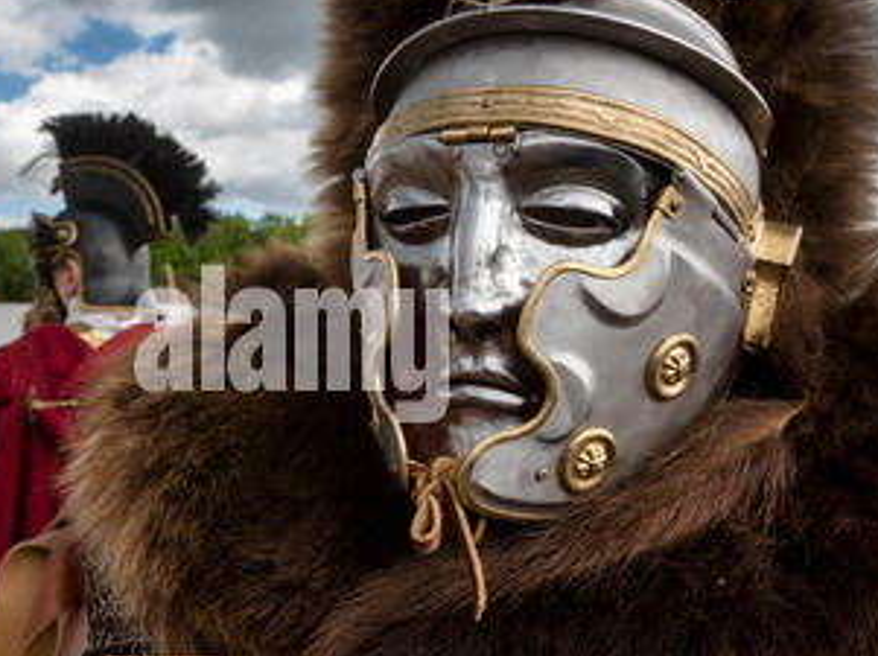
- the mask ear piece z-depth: 61.4 cm
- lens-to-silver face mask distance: 60.1 cm
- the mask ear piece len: 7.2 cm
